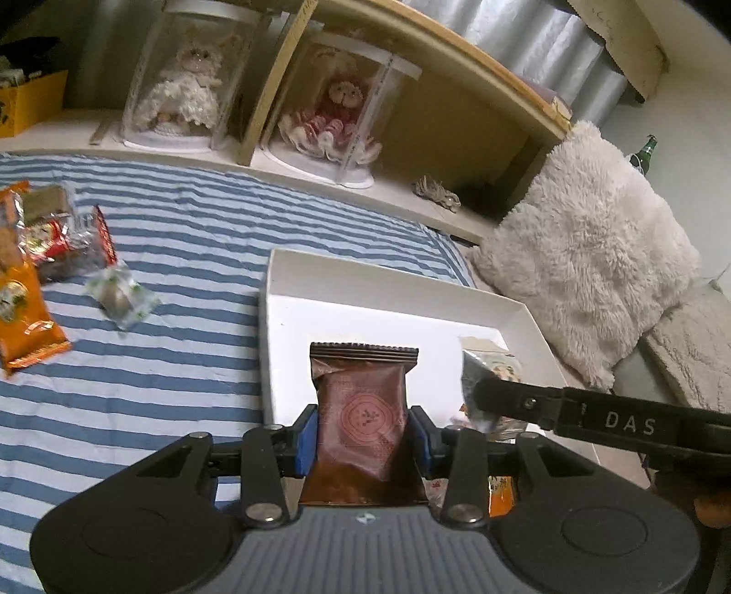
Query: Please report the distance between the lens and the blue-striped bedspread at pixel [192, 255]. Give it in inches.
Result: 10.7 inches
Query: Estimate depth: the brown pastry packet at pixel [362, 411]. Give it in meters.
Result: 0.135 meters
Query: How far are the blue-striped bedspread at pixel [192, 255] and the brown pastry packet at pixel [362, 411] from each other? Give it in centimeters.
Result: 23.0 centimeters
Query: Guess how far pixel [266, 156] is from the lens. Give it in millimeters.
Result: 456 millimeters
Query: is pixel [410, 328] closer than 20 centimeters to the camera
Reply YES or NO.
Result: NO
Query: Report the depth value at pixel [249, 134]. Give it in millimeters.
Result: 368 millimeters
